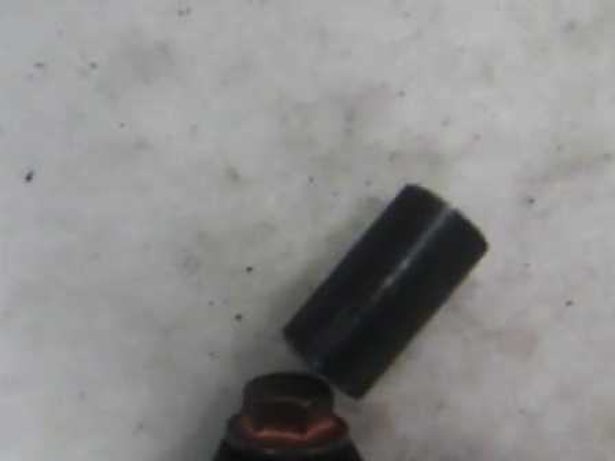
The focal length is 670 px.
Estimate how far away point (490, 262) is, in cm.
12.3
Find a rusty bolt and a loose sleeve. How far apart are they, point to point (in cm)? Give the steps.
Rusty bolt: at (286, 415), depth ≈ 10.5 cm
Loose sleeve: at (387, 291), depth ≈ 10.6 cm
Difference in the image plane ≈ 2.5 cm
Depth difference = 10.6 - 10.5 = 0.1 cm
Distance = sqrt(difference in the image plane^2 + depth difference^2) = sqrt(2.5^2 + 0.1^2) = 2.5 cm
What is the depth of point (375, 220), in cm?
11.9
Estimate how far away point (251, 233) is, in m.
0.117
